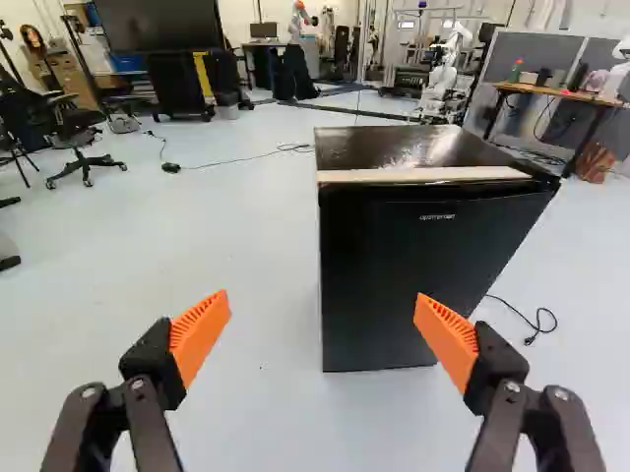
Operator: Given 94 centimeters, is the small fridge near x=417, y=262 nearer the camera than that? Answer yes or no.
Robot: yes
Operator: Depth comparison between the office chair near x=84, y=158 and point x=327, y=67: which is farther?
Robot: Point x=327, y=67 is the farther one.
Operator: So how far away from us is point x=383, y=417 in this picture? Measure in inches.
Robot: Roughly 31.6 inches.
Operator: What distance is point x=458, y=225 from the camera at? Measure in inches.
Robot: I'd say 18.8 inches.
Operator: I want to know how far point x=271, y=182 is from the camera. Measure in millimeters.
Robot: 2155 millimeters.
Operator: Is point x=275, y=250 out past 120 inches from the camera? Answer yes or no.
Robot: no
